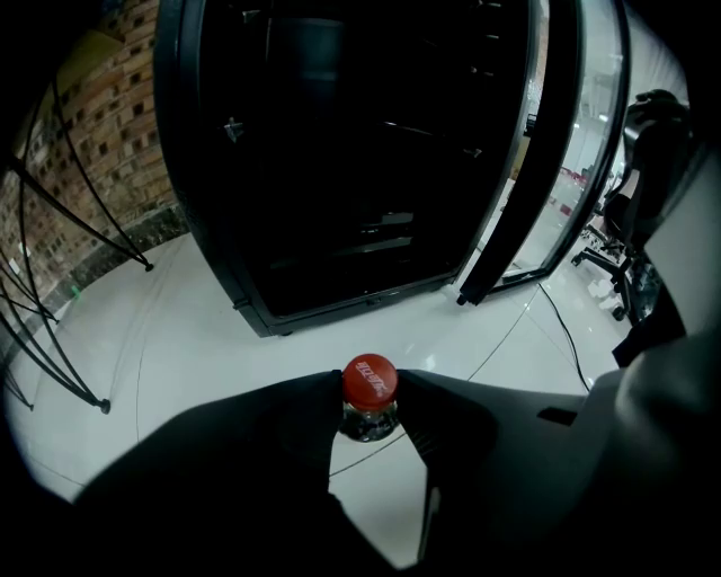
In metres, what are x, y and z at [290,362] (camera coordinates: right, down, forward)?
(-0.114, 0.118, 0.241)

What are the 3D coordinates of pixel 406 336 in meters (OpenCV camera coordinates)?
(0.074, 0.085, 0.279)

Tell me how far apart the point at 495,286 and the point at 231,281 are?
1.446 ft

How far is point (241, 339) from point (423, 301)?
0.348 meters

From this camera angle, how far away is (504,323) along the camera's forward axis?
300 millimetres

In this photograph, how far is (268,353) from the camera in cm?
24.7

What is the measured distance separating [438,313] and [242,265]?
32.1cm

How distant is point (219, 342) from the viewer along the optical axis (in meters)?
0.249

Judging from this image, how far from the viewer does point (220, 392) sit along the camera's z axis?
195 mm

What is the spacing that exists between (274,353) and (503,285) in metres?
0.464

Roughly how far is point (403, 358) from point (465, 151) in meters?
0.338

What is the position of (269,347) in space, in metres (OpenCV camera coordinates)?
(-0.154, 0.101, 0.252)

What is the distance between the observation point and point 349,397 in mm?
80

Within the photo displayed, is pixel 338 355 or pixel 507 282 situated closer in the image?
pixel 338 355

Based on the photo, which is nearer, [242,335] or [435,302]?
[242,335]

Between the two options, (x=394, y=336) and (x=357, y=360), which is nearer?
(x=357, y=360)

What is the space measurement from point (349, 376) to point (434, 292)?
0.307 meters

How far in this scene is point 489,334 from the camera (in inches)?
11.19

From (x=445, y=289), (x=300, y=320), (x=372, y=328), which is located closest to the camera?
(x=300, y=320)

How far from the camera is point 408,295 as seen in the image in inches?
11.93

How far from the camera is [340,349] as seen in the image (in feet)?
0.849

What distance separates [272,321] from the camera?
211mm

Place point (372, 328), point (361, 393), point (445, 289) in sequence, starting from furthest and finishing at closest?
1. point (445, 289)
2. point (372, 328)
3. point (361, 393)
